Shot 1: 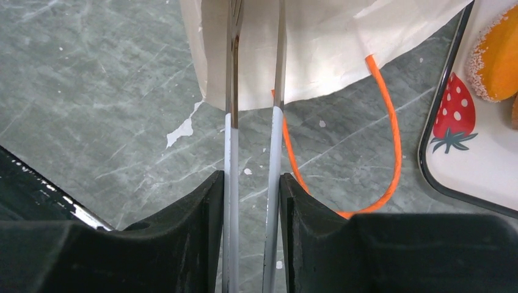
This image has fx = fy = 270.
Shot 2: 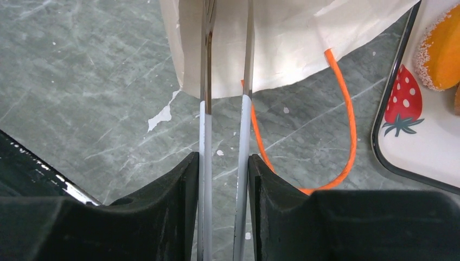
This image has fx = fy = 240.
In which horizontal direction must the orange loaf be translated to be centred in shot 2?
left
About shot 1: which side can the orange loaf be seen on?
right
